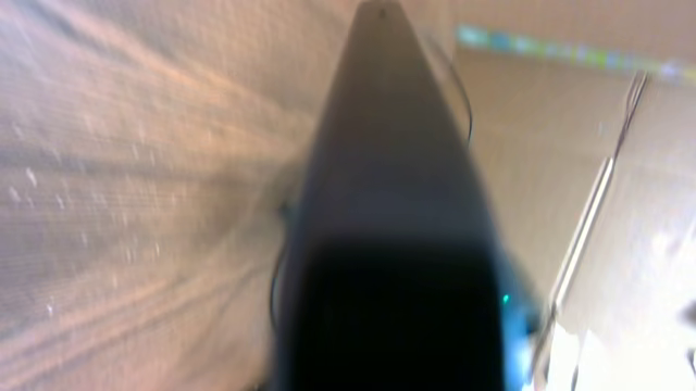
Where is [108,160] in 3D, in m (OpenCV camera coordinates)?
(-0.138, -0.021, 0.201)

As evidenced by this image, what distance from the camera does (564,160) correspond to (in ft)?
2.87

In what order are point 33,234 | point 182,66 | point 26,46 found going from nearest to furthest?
1. point 26,46
2. point 33,234
3. point 182,66

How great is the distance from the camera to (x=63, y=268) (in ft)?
0.65

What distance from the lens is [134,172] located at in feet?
0.71

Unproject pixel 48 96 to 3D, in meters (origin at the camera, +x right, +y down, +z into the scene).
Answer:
(-0.142, -0.047, 0.165)

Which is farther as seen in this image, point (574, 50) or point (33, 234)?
point (574, 50)

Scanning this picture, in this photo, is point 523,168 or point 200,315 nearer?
point 200,315

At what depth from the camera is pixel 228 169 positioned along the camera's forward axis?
295 mm

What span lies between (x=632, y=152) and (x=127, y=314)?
1021 millimetres

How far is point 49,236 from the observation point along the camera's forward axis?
7.28 inches

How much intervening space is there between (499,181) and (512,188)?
0.119 ft

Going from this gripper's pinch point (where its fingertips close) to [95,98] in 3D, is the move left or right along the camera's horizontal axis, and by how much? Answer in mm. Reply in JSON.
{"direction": "left", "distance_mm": 133}

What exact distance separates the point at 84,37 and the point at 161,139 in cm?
7.1

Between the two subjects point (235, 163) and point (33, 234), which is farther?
point (235, 163)

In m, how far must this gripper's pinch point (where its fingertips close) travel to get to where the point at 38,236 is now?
0.18

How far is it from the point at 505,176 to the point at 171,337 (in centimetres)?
86.7

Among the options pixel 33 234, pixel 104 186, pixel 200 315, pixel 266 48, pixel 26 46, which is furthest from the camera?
pixel 200 315

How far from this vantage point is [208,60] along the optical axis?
0.24 metres

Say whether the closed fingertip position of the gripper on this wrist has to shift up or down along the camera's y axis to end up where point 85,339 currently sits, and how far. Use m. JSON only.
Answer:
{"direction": "down", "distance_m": 0.058}

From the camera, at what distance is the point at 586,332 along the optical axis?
86.8cm

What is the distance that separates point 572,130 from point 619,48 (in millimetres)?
198

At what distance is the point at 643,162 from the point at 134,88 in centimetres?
101.6

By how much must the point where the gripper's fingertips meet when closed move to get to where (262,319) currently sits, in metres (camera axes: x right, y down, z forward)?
(-0.106, 0.119, 0.341)

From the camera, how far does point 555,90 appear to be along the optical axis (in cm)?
88.3

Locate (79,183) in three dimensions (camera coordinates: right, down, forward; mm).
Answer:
(-147, -7, 191)

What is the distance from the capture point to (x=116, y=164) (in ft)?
0.68
